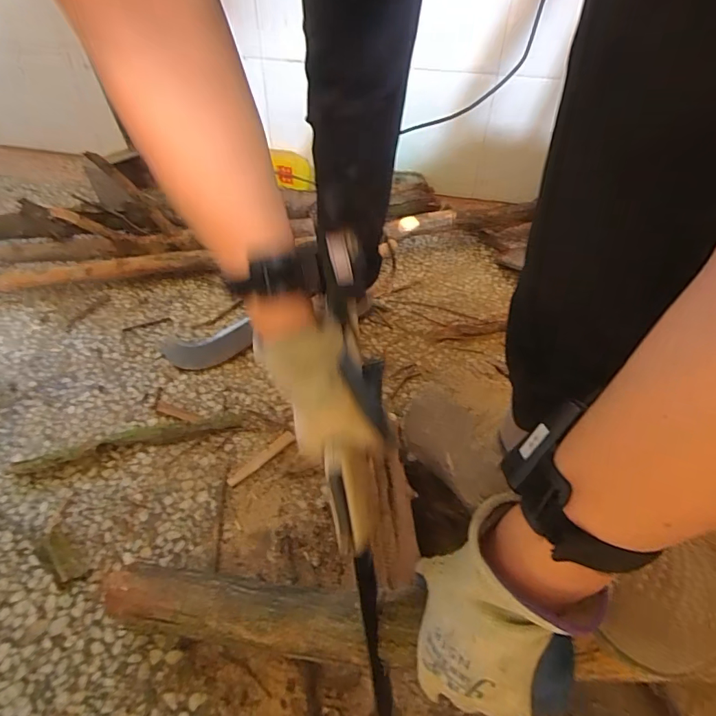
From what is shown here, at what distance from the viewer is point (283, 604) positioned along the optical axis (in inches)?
14.33

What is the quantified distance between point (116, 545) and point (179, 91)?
0.485 meters

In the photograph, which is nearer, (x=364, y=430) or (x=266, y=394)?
(x=364, y=430)

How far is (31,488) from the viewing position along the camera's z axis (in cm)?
54.5

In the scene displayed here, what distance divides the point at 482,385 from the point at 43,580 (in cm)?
53.0

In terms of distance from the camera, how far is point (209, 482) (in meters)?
0.560

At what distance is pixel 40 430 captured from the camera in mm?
612

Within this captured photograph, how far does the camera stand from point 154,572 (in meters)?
0.427

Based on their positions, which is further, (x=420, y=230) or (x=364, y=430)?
(x=420, y=230)

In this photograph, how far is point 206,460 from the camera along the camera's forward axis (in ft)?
1.912

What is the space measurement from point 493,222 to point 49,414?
94.0 cm

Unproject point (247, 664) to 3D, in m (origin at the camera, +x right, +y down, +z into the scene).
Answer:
(-0.109, 0.301, 0.418)

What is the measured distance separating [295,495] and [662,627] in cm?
40.2

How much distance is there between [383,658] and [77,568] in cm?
37.1

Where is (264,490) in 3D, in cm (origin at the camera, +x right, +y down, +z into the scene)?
(-12.0, 17.1, 55.2)

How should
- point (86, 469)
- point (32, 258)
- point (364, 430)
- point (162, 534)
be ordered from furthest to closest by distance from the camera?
1. point (32, 258)
2. point (86, 469)
3. point (162, 534)
4. point (364, 430)

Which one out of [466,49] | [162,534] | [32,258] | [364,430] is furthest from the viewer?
[466,49]

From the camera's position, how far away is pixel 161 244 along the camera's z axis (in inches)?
35.14

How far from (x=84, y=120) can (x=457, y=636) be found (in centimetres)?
171.3

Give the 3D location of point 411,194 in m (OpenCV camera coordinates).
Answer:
(0.133, -0.403, 1.049)

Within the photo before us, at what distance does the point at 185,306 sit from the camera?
822 mm

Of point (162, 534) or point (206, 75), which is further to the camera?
point (162, 534)

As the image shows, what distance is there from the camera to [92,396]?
656 mm
